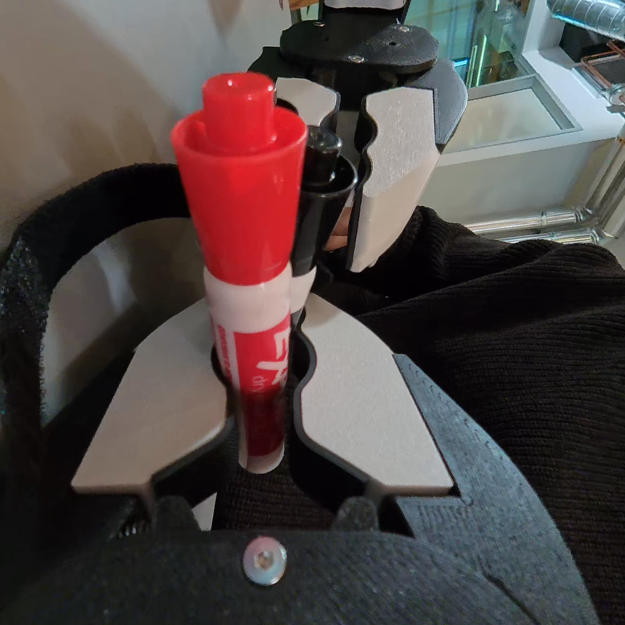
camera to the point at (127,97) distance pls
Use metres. 0.12 m.
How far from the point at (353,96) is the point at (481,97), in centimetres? ~426 cm
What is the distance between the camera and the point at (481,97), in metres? It's roughly 3.65 m from the lens.
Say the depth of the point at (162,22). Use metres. The point at (162,22) sits about 0.15 m away.
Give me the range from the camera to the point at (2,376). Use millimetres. The depth is 58 mm.
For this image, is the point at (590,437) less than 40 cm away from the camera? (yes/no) yes
